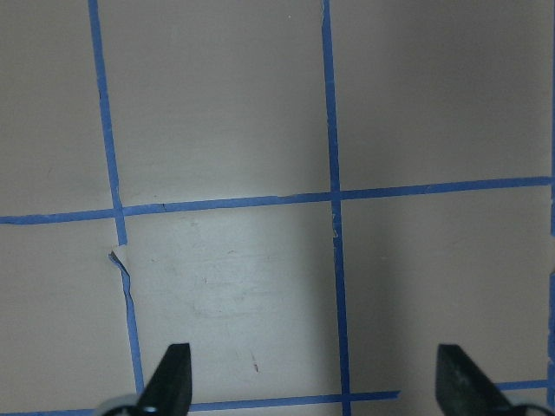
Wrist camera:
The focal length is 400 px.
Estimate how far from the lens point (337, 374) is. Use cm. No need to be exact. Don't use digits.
Forty-seven centimetres
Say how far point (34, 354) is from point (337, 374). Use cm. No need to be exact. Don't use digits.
Thirty-six centimetres
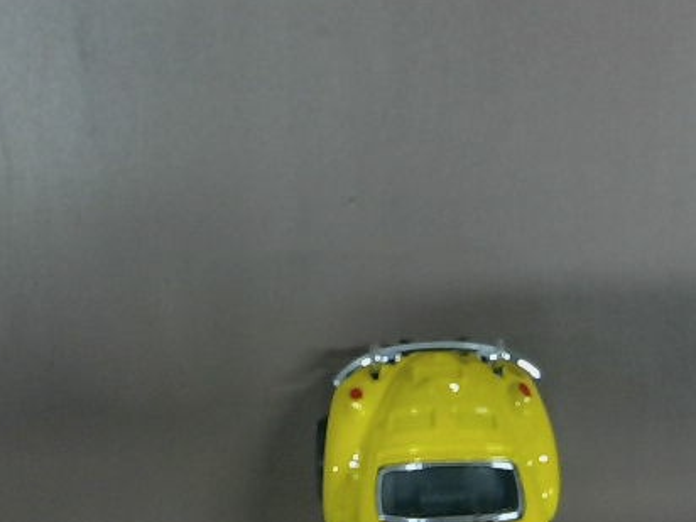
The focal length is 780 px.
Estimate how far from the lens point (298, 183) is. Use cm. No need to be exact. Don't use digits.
Sixteen centimetres
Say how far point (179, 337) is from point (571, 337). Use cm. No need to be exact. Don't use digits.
Eight centimetres
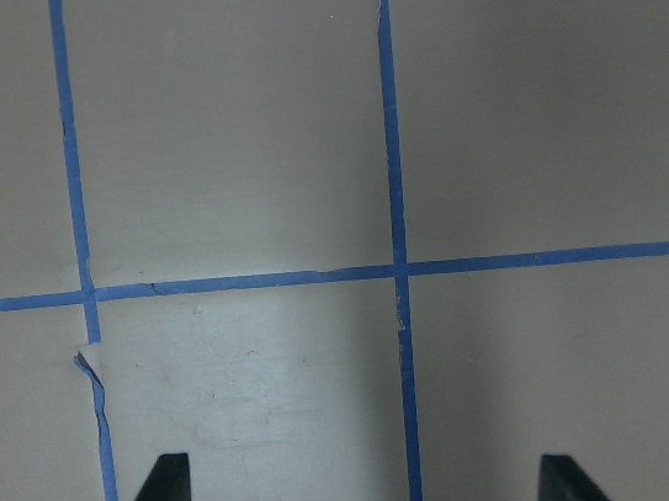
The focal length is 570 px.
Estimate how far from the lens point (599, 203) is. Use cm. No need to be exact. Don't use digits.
Forty-three centimetres
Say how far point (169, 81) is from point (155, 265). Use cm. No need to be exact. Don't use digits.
Fourteen centimetres
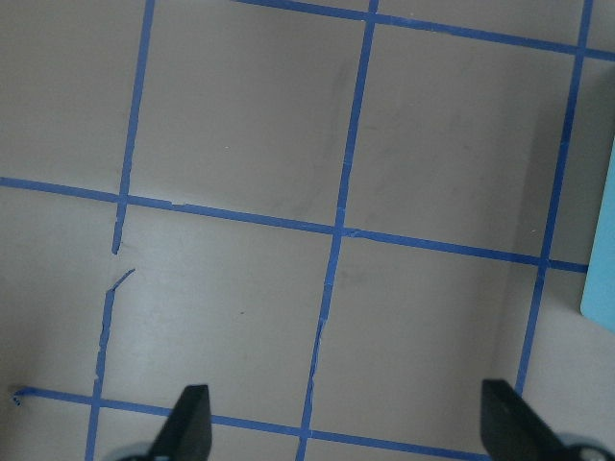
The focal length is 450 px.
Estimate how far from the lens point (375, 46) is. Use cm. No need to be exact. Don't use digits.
Fifty centimetres
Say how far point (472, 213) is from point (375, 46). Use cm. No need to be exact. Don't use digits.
Twenty-two centimetres
